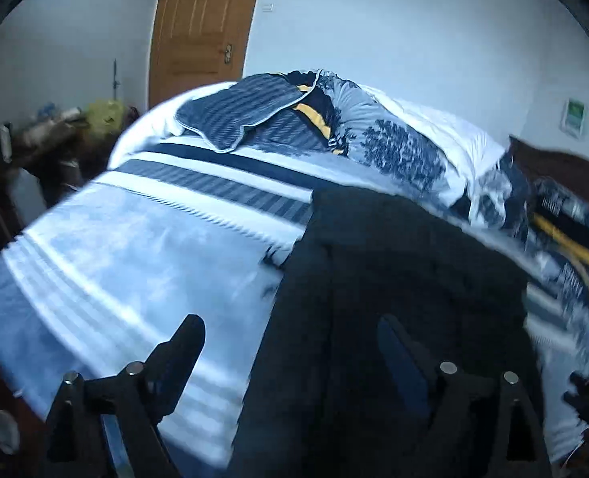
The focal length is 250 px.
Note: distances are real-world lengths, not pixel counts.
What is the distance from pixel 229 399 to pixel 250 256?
22.0 centimetres

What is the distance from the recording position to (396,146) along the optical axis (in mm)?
787

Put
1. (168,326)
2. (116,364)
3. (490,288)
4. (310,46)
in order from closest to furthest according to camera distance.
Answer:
1. (116,364)
2. (168,326)
3. (490,288)
4. (310,46)

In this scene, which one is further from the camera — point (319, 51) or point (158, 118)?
point (319, 51)

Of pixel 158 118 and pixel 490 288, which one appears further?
pixel 158 118

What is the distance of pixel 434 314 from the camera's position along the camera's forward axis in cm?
30.5

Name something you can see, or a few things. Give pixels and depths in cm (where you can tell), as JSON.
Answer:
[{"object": "cluttered table", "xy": [26, 139]}, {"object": "dark headboard", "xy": [562, 167]}, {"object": "large black garment", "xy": [401, 280], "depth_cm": 34.5}, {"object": "wooden door", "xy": [200, 35]}]

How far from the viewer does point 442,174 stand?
756 millimetres

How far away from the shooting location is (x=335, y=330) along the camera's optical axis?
0.264 metres

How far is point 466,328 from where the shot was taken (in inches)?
11.55

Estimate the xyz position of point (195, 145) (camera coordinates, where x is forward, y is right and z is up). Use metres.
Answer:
(0.753, -0.335, 0.322)

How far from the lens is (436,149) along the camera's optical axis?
754 mm

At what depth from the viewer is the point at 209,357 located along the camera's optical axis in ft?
0.790

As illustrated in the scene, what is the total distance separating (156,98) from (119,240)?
7.618ft

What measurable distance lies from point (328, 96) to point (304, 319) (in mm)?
875

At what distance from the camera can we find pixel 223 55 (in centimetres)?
156.6

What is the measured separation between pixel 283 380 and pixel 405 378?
0.167 metres

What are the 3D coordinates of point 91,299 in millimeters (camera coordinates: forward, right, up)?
(247, -278, -79)
